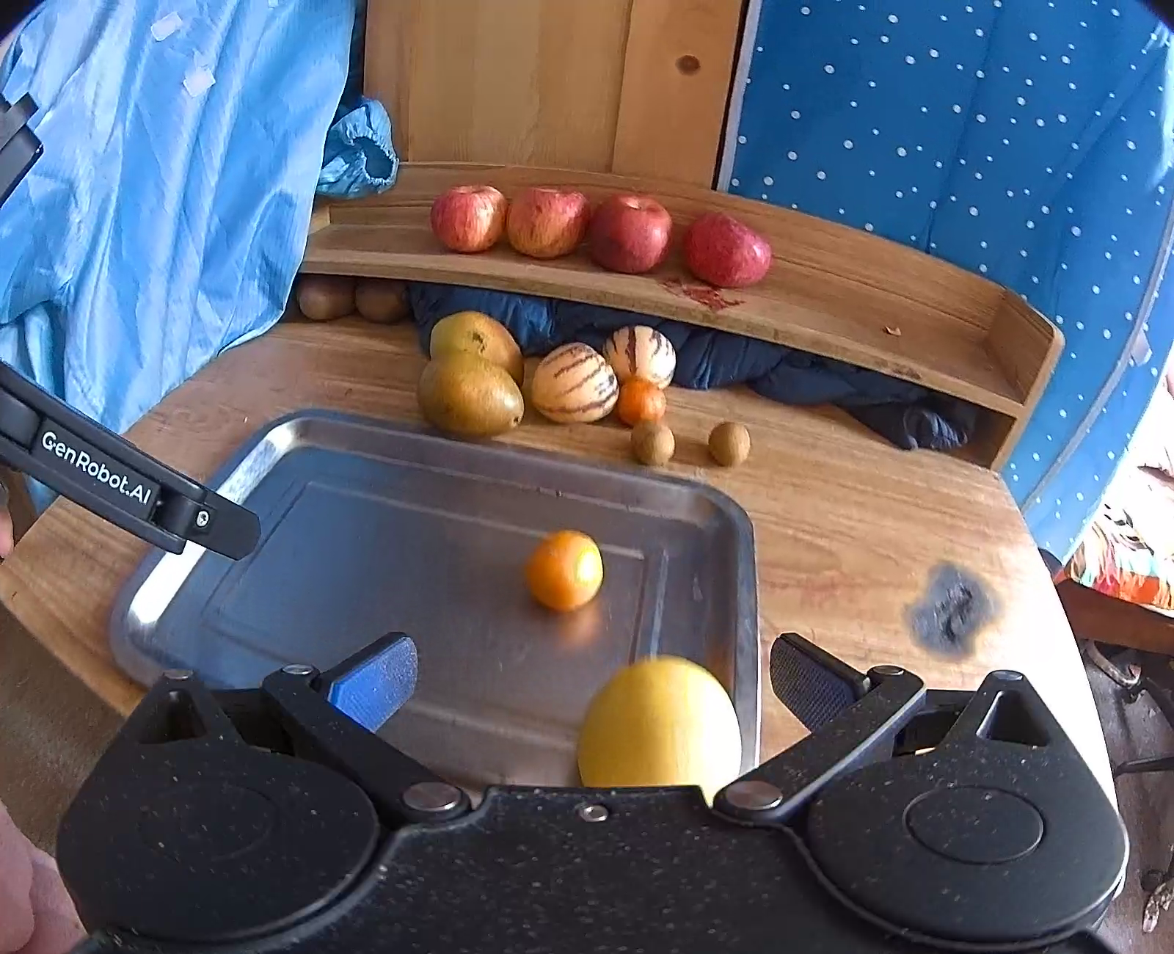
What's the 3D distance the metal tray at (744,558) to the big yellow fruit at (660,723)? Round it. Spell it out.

twelve centimetres

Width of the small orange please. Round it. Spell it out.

three centimetres

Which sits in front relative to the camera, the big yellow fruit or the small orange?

the big yellow fruit

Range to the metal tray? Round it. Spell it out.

twenty-six centimetres

